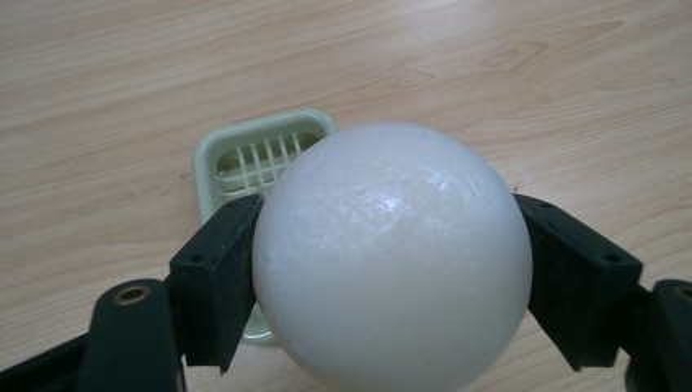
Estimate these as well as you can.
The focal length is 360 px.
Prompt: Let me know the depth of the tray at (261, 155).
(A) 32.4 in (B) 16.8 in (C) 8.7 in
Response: (C) 8.7 in

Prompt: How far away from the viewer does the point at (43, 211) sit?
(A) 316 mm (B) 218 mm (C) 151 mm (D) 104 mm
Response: (B) 218 mm

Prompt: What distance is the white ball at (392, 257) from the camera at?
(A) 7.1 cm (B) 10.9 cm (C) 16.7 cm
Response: (A) 7.1 cm

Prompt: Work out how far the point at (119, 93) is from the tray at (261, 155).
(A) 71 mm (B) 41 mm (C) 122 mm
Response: (C) 122 mm

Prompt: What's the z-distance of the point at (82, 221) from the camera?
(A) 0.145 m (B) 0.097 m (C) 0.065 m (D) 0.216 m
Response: (D) 0.216 m

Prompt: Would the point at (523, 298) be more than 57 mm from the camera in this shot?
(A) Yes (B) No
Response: (A) Yes

